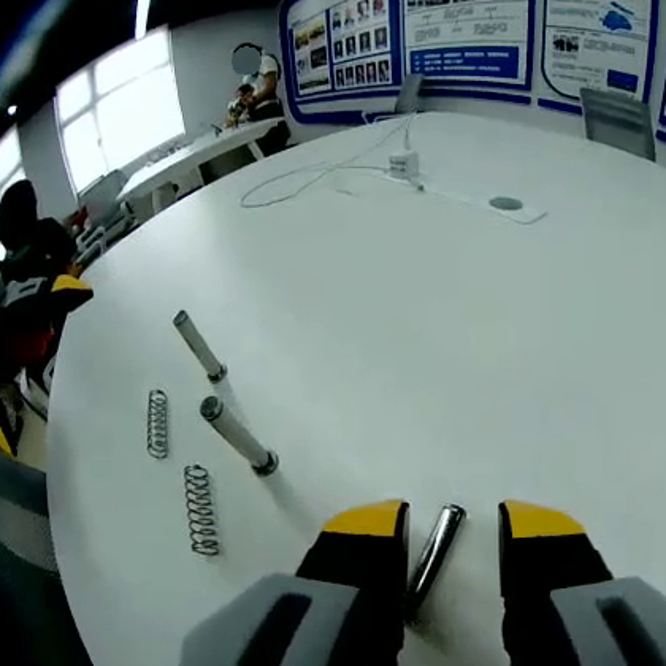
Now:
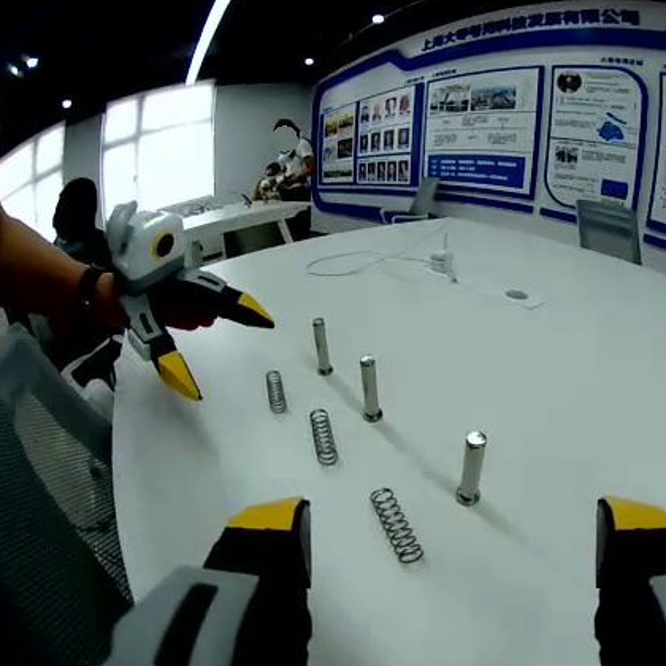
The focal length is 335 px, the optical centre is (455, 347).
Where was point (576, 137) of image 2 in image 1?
[576, 25]
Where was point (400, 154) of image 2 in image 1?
[379, 54]
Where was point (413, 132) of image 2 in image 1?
[390, 31]
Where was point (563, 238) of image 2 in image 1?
[565, 130]
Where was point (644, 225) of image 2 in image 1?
[657, 121]
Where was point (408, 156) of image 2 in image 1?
[387, 55]
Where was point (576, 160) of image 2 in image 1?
[577, 50]
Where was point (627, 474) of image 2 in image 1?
[657, 565]
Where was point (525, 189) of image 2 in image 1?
[520, 79]
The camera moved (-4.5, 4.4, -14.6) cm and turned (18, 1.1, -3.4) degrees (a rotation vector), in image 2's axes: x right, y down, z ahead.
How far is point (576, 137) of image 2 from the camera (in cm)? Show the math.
In image 1: (576, 25)
Lens distortion: too large to triangulate
Depth ≈ 174.6 cm
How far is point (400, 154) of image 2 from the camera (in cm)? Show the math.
In image 1: (379, 54)
Lens distortion: too large to triangulate
Depth ≈ 283.0 cm
